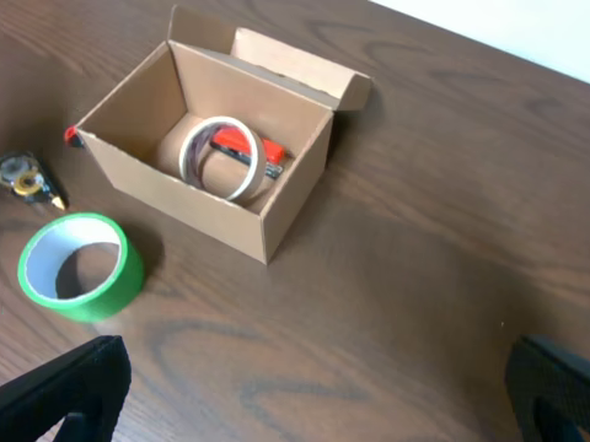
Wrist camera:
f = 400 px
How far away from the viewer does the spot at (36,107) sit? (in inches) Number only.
19.4

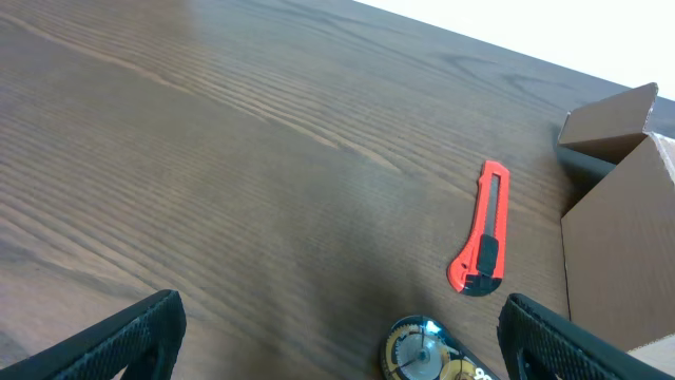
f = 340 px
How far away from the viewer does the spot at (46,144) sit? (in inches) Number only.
12.5

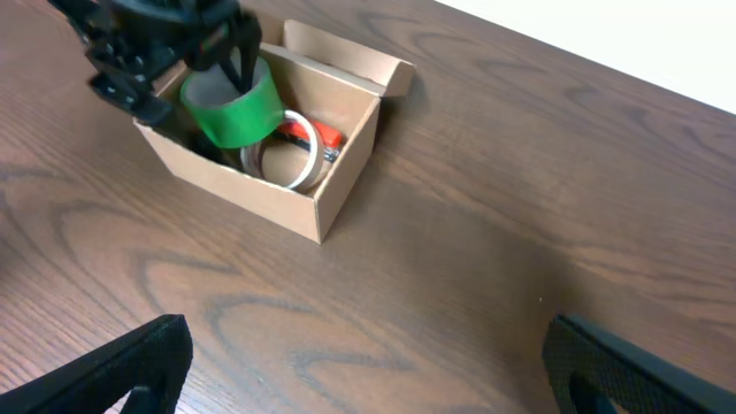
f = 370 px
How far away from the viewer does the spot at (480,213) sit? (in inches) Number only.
17.0

